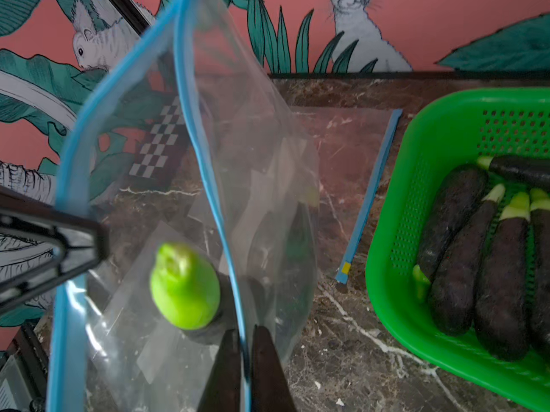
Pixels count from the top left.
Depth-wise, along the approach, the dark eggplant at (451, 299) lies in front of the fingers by 144mm.
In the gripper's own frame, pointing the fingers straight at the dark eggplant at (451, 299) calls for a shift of 208mm to the right and 142mm down.
